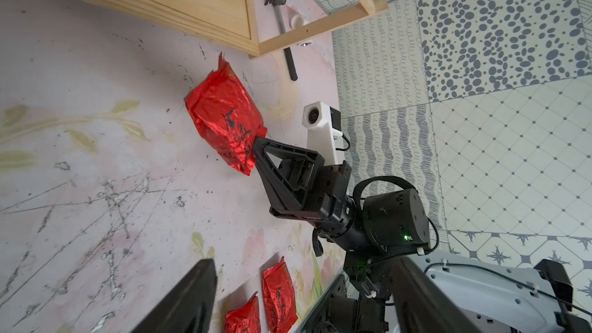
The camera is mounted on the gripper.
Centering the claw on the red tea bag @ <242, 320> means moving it 8 cm left and 25 cm down.
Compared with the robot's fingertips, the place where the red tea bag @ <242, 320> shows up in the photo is lower.
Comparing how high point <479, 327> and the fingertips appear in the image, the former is lower.
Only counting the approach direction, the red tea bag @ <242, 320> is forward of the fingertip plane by 11 cm.
